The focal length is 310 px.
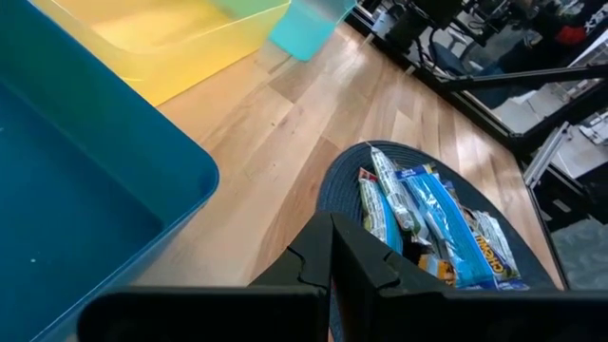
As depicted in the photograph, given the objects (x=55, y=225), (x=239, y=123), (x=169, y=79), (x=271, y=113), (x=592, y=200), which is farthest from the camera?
(x=592, y=200)

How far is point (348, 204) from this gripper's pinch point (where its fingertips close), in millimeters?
185

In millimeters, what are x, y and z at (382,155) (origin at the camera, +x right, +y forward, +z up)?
(80, 324, 19)

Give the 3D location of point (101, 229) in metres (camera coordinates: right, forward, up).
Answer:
(-0.117, 0.174, -0.032)

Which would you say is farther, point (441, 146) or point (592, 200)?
point (592, 200)

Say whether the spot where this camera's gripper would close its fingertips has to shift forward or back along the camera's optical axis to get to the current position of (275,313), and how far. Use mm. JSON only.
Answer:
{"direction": "back", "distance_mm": 75}

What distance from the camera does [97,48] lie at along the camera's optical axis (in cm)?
17.5

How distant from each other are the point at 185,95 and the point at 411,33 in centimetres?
52.1

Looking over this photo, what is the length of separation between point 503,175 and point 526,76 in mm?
200

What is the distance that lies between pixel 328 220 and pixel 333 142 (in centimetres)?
26.0

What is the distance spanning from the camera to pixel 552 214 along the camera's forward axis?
71.5 centimetres

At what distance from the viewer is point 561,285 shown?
1.404ft

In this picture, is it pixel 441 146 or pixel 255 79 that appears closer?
pixel 255 79

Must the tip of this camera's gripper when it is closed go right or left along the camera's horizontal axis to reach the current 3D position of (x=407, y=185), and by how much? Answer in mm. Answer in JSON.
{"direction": "right", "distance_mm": 87}

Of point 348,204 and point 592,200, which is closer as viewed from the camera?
point 348,204

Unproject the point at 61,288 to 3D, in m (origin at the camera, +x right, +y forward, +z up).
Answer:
(-0.120, 0.149, -0.056)

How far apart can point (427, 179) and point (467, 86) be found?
456 mm

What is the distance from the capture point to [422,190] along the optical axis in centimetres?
28.2

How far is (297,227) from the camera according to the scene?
0.250 metres

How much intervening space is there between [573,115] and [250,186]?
688mm

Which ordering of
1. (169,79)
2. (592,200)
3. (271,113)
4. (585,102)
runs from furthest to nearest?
(592,200) > (585,102) > (271,113) > (169,79)

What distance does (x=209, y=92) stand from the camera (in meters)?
0.291

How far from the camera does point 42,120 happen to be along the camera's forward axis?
0.193m

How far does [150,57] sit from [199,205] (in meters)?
0.114

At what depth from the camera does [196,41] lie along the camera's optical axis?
22.5 centimetres

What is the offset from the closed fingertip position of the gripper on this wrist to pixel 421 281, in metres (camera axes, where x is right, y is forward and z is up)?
(0.013, -0.049, -0.002)

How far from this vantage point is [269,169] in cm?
27.2
